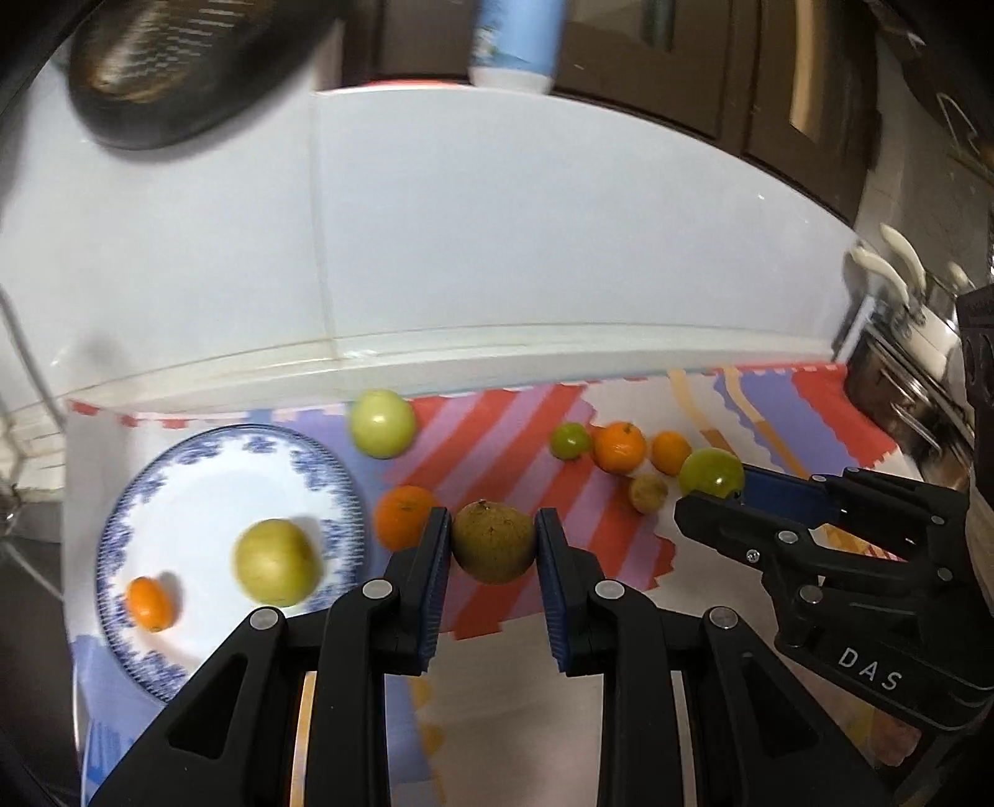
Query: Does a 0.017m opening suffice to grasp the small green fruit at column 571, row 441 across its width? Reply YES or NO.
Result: NO
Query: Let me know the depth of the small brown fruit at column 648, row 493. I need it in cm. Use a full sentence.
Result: From the viewpoint of this photo, the small brown fruit at column 648, row 493 is 23.6cm away.
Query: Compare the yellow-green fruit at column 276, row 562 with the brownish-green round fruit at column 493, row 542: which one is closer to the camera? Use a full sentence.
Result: Of the yellow-green fruit at column 276, row 562 and the brownish-green round fruit at column 493, row 542, nearest the camera position is the brownish-green round fruit.
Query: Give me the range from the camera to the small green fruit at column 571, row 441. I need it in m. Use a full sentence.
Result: The small green fruit at column 571, row 441 appears at a camera distance of 0.270m.
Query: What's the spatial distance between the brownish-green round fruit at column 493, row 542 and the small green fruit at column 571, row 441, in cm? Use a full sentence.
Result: Between the brownish-green round fruit at column 493, row 542 and the small green fruit at column 571, row 441, the distance is 17.7cm.
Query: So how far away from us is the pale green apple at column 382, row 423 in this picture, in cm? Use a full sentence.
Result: The pale green apple at column 382, row 423 sits 24.7cm from the camera.
